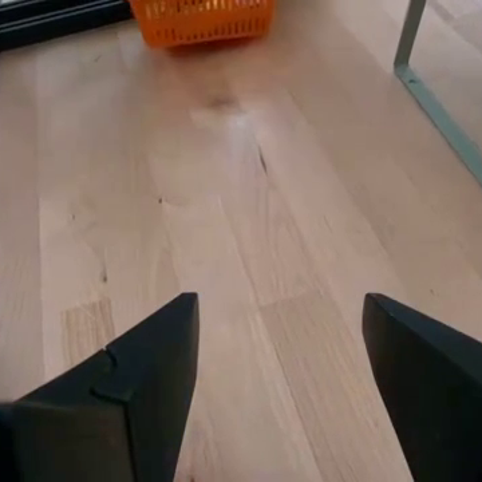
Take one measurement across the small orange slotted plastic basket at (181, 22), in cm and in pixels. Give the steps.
True span ≈ 12.3 cm
Edge pixels: (138, 23), (269, 23)
Span in pixels = 269 - 138 = 131 px
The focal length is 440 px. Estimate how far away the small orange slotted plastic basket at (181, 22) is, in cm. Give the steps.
Distance = focal length × true span / span in pixels = 440 × 12.3 / 131 = 41.3 cm
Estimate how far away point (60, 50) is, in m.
0.485
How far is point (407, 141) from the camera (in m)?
0.351
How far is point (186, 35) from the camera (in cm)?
41.7
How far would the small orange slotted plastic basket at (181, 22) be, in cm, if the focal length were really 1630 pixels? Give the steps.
Distance = focal length × true span / span in pixels = 1630 × 12.3 / 131 = 153.0 cm
